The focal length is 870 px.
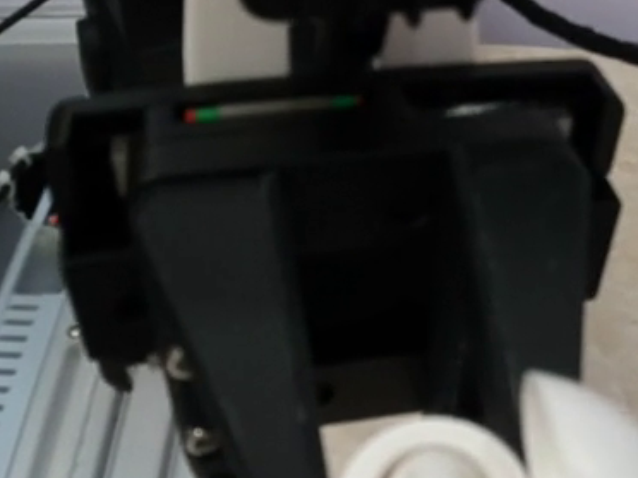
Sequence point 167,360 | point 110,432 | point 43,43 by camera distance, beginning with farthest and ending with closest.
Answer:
1. point 43,43
2. point 110,432
3. point 167,360

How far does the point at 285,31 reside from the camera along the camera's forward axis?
0.478 ft

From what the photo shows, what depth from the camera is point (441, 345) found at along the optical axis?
149 millimetres

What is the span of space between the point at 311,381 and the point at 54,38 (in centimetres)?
61.2

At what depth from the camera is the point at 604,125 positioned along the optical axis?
151 mm

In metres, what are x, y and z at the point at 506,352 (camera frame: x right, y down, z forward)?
(0.024, 0.015, 0.111)

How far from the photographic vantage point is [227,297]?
0.384 feet

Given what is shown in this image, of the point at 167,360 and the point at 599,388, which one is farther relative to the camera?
the point at 599,388

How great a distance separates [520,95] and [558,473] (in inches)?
3.39

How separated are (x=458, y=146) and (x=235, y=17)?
0.043 metres

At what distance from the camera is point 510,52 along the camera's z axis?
638 mm

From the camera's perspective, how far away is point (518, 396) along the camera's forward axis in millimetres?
108

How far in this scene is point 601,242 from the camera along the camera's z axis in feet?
0.505

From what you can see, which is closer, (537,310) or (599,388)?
(537,310)

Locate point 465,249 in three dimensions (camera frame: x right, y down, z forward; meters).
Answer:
(0.021, 0.001, 0.123)

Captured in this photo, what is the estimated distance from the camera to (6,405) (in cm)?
41.3

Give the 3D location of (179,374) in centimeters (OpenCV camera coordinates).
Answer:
(-2.2, 2.1, 13.4)

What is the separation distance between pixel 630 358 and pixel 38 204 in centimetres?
35.2

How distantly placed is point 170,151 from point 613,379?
0.339 m

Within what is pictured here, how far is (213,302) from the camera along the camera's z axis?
117 millimetres

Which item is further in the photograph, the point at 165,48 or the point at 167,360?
the point at 165,48

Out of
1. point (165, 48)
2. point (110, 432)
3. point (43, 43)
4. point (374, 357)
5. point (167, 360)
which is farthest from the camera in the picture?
point (43, 43)

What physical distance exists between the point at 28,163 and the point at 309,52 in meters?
0.436
